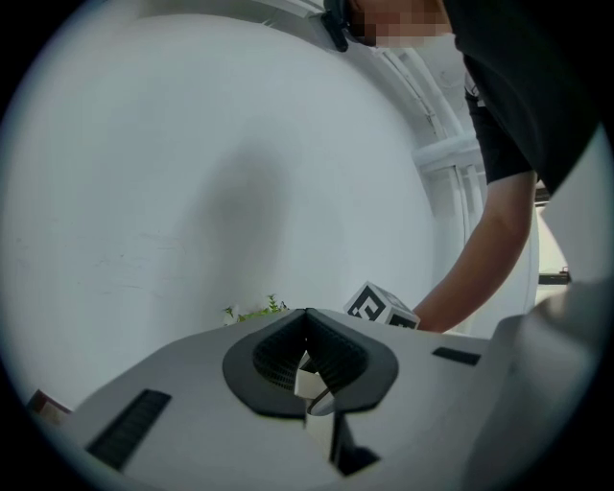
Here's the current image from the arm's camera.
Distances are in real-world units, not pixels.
<question>How far from the spot at <266, 154> is the spot at <237, 199>?</question>
<answer>0.186 m.</answer>
<question>The spot at <266, 154> and the spot at <436, 199>: which one is nearer to the camera?</question>
<answer>The spot at <266, 154>.</answer>
<question>How much extra distance from the camera does the spot at <300, 292> have compared with the spot at <237, 199>?</question>
<answer>0.093 m.</answer>
<question>The spot at <379, 248> — depth?</question>
<answer>0.724 m.</answer>
